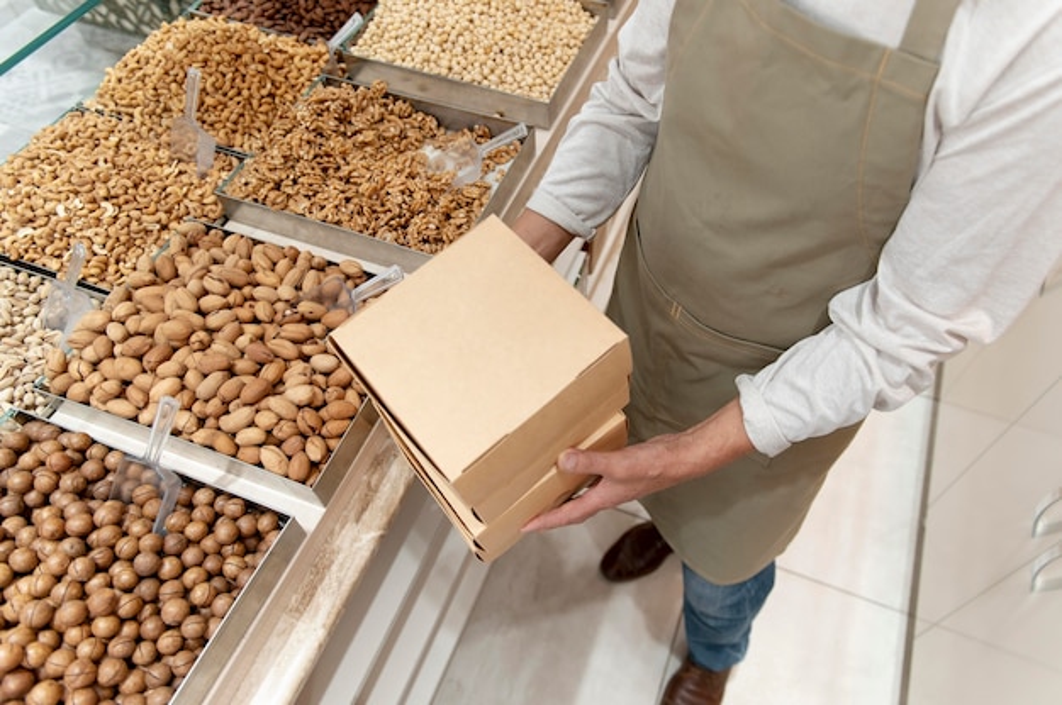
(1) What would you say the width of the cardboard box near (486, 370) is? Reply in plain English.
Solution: About 205 millimetres, judging by the image.
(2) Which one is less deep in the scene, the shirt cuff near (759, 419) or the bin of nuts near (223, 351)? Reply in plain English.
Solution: It's the shirt cuff.
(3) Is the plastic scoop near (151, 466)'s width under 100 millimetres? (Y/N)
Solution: Y
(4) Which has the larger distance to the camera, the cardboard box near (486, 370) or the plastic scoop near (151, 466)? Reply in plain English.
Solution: Probably the plastic scoop.
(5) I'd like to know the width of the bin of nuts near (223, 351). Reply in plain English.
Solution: 310 millimetres or so.
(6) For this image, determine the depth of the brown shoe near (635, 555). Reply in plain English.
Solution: Roughly 1727 millimetres.
